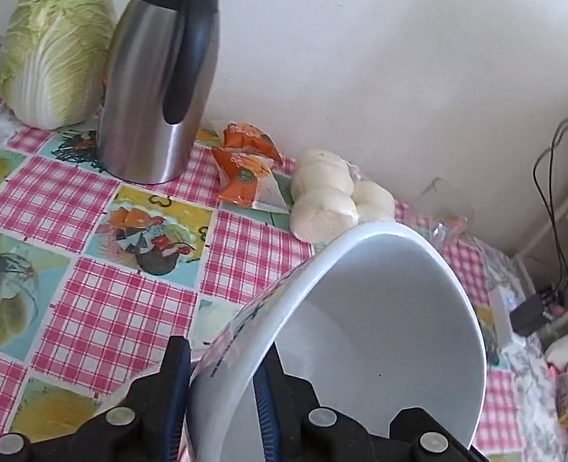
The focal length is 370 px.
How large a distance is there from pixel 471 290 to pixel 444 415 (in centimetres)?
50.5

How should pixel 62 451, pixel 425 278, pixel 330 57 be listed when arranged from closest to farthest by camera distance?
pixel 62 451
pixel 425 278
pixel 330 57

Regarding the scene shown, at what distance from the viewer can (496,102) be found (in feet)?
1.775

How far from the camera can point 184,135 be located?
0.408 meters

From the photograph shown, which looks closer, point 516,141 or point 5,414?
point 5,414

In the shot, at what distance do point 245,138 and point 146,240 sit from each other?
0.210m

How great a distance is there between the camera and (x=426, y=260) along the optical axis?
12.1cm

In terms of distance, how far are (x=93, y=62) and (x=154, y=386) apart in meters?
0.408

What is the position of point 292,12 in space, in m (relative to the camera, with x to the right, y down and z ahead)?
(0.025, -0.309, 0.458)

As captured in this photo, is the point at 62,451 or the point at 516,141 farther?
the point at 516,141

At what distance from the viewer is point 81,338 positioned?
26.5 cm

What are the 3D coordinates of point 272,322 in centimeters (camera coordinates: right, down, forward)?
(-0.2, 2.0, 7.8)

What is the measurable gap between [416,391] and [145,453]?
0.386 ft

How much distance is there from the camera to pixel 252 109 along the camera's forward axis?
0.565m

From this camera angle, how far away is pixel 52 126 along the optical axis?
393 millimetres

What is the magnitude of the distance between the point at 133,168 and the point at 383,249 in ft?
1.176

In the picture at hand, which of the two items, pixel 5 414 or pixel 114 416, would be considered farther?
pixel 5 414

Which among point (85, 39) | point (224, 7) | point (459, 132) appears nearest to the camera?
point (85, 39)

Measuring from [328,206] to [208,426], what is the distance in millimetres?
363

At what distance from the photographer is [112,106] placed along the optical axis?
353 millimetres

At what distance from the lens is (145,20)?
297 millimetres

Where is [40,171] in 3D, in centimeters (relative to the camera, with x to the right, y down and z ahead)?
(-28.1, -7.5, 36.0)

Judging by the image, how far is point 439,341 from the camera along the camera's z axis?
13.4cm
